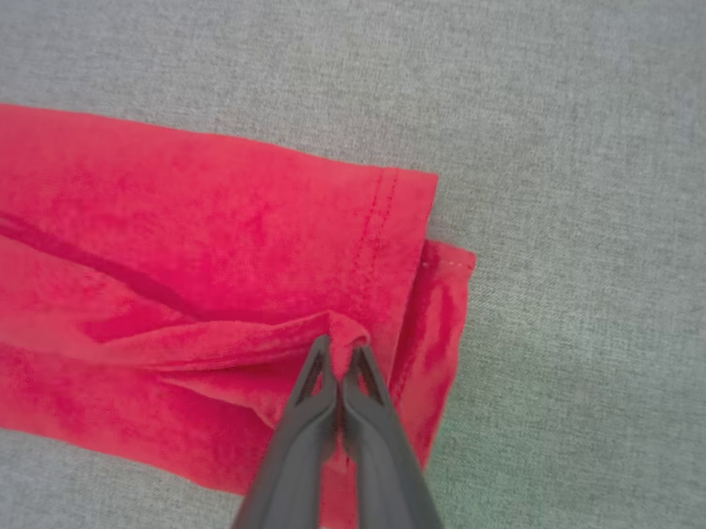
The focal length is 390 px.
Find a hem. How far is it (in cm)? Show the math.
Location: (382, 231)
Edges: (359, 262), (415, 275)
Size in pixels = sqrt((415 - 359)**2 + (275 - 262)**2) = 57 px
True size ~ 1.6 cm
Depth = focal length * true size / size in pixels = 390 * 1.6 / 57 = 10.9 cm
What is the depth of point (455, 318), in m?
0.110
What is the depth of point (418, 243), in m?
0.110
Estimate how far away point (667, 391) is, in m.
0.122
